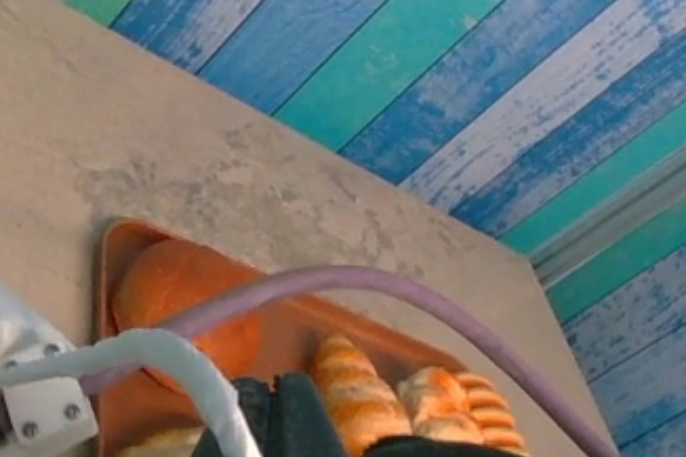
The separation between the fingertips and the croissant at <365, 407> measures 0.44 meters.
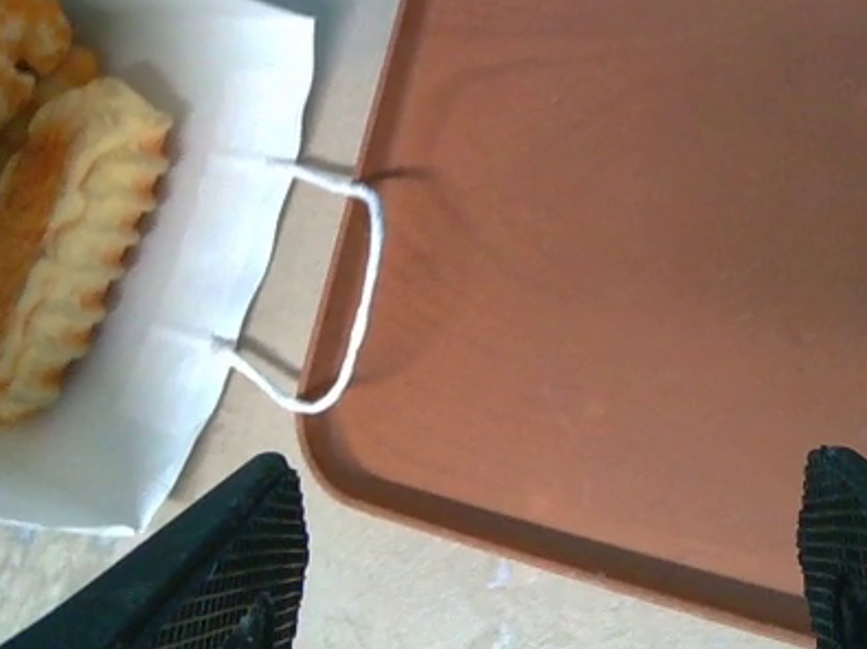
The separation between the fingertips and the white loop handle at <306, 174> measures 0.26 meters.
